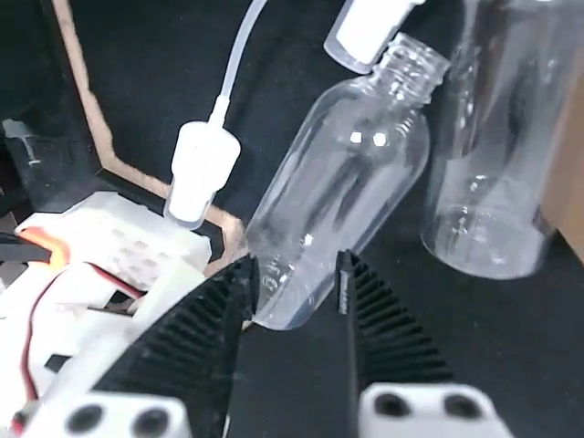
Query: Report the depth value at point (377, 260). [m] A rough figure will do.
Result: Approx. 0.19 metres
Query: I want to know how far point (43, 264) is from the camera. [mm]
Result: Approx. 179 millimetres
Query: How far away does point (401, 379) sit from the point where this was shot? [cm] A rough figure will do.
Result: Approx. 8 centimetres
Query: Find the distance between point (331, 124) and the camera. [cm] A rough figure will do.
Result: Approx. 13 centimetres
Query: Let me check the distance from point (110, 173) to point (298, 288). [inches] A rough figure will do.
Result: Approx. 4 inches
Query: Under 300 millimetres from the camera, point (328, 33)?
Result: Yes
